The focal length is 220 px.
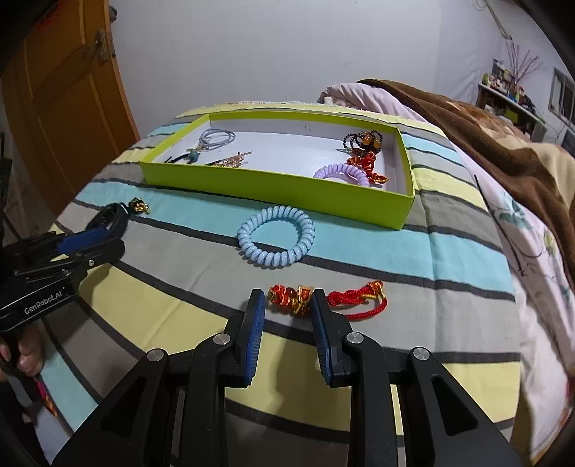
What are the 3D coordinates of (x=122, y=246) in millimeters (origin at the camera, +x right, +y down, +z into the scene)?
(-144, 5, 156)

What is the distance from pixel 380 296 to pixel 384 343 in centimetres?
3.0

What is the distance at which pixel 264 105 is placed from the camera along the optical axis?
1.271 feet

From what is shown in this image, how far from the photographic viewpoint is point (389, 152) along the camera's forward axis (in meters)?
0.237

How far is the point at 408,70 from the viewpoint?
1.022m

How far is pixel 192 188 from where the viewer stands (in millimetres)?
205

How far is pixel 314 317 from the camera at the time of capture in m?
0.100

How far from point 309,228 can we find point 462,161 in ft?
0.928

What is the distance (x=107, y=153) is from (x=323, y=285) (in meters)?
1.242

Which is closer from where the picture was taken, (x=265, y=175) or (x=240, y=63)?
(x=265, y=175)

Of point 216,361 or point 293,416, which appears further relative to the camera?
point 293,416

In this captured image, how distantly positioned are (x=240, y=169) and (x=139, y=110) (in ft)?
4.532

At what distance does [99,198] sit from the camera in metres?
0.227

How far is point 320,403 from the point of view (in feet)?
0.298

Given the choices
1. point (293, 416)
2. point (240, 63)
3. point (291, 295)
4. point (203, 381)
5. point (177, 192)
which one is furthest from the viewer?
point (240, 63)

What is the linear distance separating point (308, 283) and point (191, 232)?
0.105 metres

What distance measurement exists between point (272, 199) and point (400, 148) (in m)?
0.148

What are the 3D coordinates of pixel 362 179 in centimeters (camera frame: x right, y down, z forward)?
(6.8, -5.5, 18.4)

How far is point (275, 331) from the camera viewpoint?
0.119 meters

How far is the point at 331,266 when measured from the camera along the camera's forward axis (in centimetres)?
14.5

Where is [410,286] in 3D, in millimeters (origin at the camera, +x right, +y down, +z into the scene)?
(83, 30, 129)

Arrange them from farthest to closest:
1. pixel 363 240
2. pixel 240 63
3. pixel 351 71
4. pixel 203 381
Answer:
pixel 351 71 > pixel 240 63 > pixel 363 240 > pixel 203 381
